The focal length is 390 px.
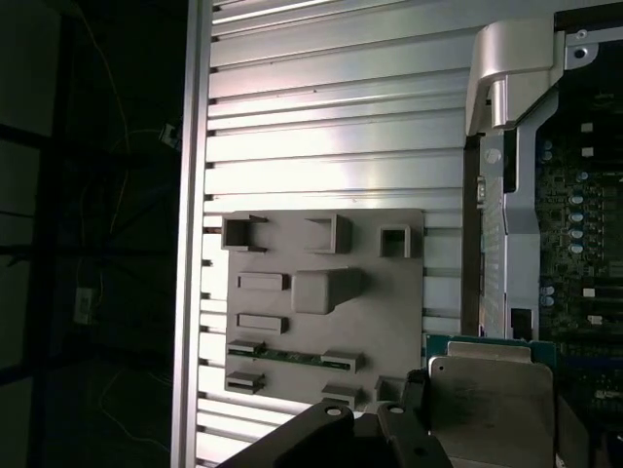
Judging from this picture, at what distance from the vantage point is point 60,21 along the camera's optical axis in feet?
4.771

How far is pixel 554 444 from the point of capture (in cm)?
13.7

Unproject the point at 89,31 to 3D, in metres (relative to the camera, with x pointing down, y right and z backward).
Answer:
(-0.855, -0.900, -1.556)

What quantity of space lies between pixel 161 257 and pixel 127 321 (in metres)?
0.283

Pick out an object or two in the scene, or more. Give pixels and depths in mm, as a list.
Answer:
- cpu (487,395): 147 mm

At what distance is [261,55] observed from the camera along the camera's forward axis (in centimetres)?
41.1

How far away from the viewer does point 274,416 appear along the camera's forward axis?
0.386 meters

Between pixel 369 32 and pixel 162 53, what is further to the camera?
pixel 162 53

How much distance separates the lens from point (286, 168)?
39.5cm

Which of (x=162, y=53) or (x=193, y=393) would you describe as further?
(x=162, y=53)

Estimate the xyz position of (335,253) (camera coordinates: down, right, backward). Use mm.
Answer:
(11, 22, -337)

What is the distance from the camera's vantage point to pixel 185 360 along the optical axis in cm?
41.8

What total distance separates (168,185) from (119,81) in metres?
0.493

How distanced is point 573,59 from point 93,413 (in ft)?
5.827

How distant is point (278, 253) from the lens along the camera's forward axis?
387 mm

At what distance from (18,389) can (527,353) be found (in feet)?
6.410

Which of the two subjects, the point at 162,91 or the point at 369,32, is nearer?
the point at 369,32

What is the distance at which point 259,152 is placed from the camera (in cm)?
40.6
